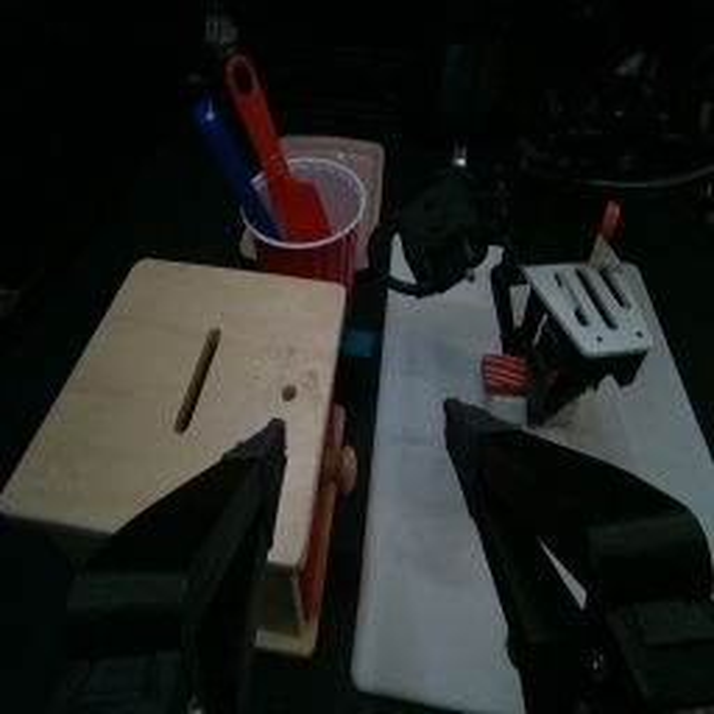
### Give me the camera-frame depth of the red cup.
~332mm

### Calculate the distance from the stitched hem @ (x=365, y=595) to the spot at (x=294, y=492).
can't see any stitched hem

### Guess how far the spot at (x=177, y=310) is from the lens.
~279mm

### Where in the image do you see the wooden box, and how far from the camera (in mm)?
(x=199, y=377), 256mm

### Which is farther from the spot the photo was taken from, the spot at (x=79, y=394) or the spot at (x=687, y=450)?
the spot at (x=687, y=450)

